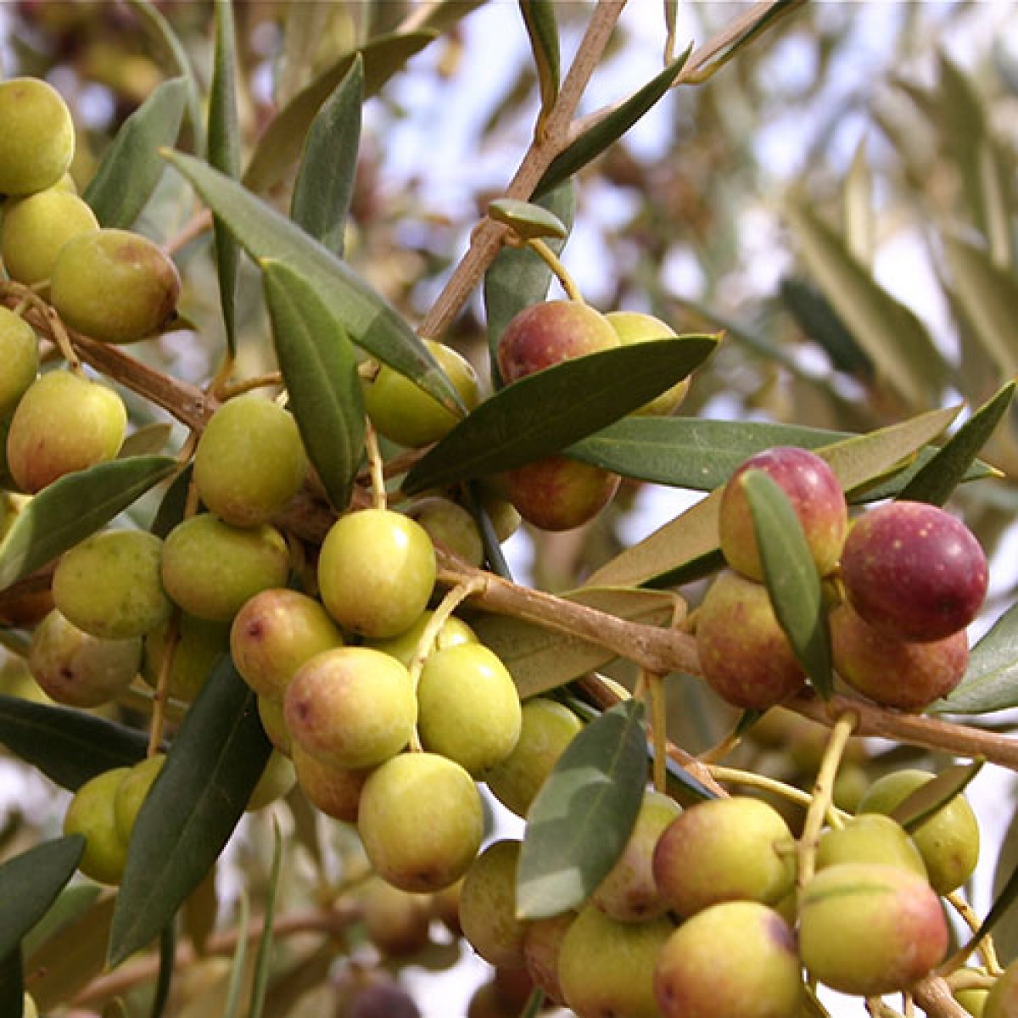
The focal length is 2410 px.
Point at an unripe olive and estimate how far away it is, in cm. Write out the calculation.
Pixel: (870, 928)
Edges: (800, 920), (947, 938)
Span in the image = √((947 - 800)² + (938 - 920)²) = 148 px
Physical span ≈ 1.8 cm
Depth = focal length · physical span / span in the image = 2410 · 1.8 / 148 = 29.3 cm
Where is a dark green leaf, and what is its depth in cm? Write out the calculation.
Pixel: (556, 409)
Edges: (403, 485), (714, 339)
Span in the image = √((714 - 403)² + (485 - 339)²) = 344 px
Physical span ≈ 4.9 cm
Depth = focal length · physical span / span in the image = 2410 · 4.9 / 344 = 34.3 cm
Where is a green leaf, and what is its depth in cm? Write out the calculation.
Pixel: (703, 514)
Edges: (587, 584), (957, 411)
Span in the image = √((957 - 587)² + (584 - 411)²) = 408 px
Physical span ≈ 6.0 cm
Depth = focal length · physical span / span in the image = 2410 · 6.0 / 408 = 35.4 cm
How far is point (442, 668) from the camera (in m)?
0.328
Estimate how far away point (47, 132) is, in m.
0.383
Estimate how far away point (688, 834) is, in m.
0.303
